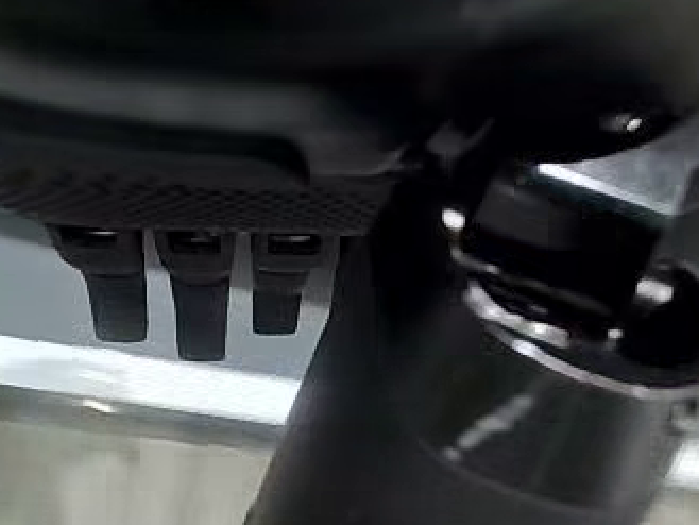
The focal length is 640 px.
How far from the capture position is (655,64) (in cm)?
5.7

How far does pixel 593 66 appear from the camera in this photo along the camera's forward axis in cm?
5.7

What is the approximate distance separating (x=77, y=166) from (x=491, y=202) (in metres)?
0.040

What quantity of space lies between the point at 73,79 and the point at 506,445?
0.048 meters

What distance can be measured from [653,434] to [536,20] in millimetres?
36

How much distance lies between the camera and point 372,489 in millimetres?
60

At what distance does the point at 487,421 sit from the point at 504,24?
0.032 m

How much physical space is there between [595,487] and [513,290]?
19 mm

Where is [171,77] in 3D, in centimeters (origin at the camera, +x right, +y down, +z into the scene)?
(-1.5, -1.5, 5.4)

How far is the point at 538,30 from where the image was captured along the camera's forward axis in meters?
0.054

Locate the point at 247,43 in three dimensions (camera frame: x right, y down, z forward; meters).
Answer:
(-0.008, -0.017, 0.053)

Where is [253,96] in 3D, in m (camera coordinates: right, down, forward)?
(-0.008, -0.014, 0.056)

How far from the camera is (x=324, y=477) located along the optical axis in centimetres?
6.3

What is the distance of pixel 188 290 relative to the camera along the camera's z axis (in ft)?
0.526

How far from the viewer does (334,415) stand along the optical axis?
0.064m

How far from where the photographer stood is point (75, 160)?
0.061 meters

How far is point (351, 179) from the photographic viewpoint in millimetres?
68
